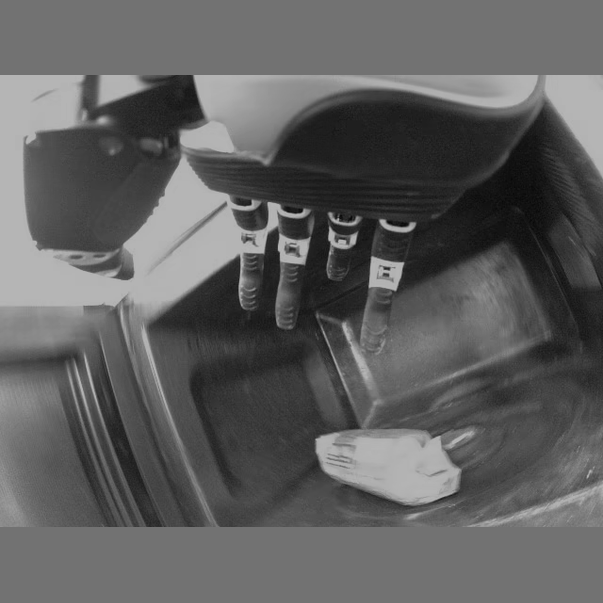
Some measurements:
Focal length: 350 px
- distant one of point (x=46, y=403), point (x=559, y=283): point (x=559, y=283)
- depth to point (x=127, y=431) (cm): 21.2
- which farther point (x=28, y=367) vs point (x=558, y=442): point (x=28, y=367)
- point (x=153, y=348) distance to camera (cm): 24.4
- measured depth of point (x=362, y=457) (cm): 23.3
